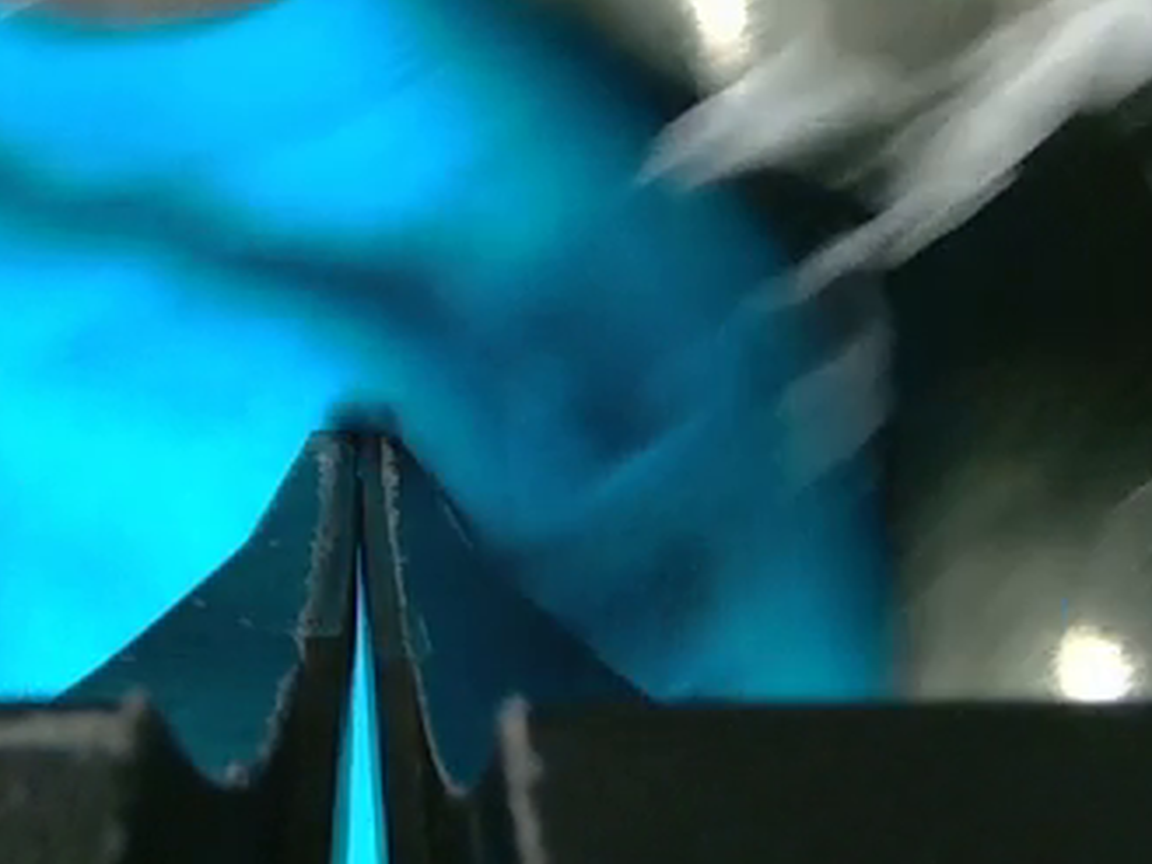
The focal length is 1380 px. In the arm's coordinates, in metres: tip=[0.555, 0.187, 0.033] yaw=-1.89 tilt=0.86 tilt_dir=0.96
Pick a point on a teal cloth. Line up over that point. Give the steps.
Teal cloth: at (92, 264)
Going straight down, the gripper lands at: (487, 373)
Offset right in the image ≈ -0.056 m
Offset up in the image ≈ -0.005 m, ignoring height (the point only appears above the landing spot because of the viewpoint)
Image right, in the arm's axes = (cos(yaw), sin(yaw)) = (cos(-1.89), sin(-1.89)) = (-0.314, -0.949)
Image up, in the arm's axes = (-sin(yaw), cos(yaw)) = (0.949, -0.314)
Move = offset right × image right + offset up × image up = -0.056 × (-0.314, -0.949) + (-0.005) × (0.949, -0.314) = (0.013, 0.055) m
Target = tip + move = (0.555, 0.187) + (0.013, 0.055) = (0.568, 0.242) m
Length of the move = √(0.013² + 0.055²) = 0.057 m
Already lined up (within 0.02 m)? 0.057 ≥ 0.02, so no
